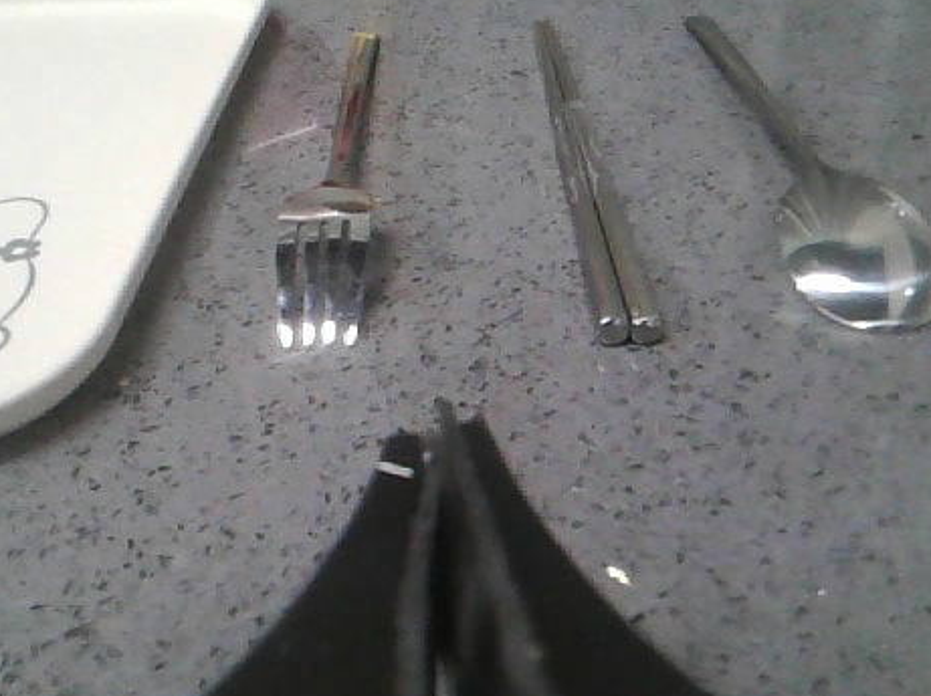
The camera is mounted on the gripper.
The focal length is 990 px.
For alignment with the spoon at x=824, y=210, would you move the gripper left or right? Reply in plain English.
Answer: I'm going with right.
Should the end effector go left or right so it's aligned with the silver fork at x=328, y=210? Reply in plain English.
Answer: left
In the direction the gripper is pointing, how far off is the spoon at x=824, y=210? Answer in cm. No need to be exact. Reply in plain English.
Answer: Roughly 13 centimeters.
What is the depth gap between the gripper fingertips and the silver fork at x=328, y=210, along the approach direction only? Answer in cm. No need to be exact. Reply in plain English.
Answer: Looks like 12 centimeters.
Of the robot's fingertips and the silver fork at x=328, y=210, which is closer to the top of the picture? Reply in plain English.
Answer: The silver fork at x=328, y=210 is nearer the top of the picture than the robot's fingertips.
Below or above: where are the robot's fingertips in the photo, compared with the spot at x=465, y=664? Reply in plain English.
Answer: In the photo, the robot's fingertips are above the spot at x=465, y=664.
